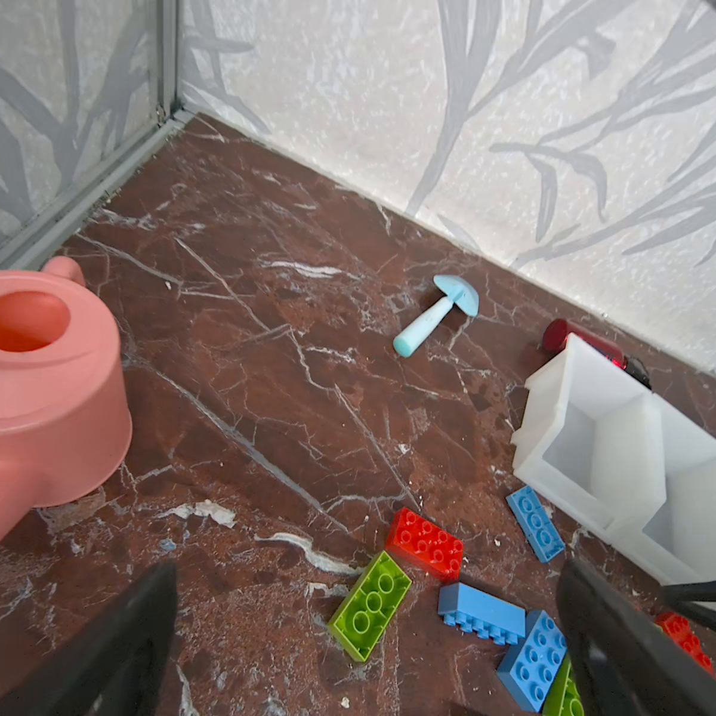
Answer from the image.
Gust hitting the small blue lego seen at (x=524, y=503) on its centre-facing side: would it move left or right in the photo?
Right.
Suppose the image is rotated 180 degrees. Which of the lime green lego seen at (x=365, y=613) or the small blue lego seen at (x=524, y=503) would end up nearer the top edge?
The lime green lego.
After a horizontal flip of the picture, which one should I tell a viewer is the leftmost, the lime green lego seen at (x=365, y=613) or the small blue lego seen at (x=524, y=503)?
The small blue lego.
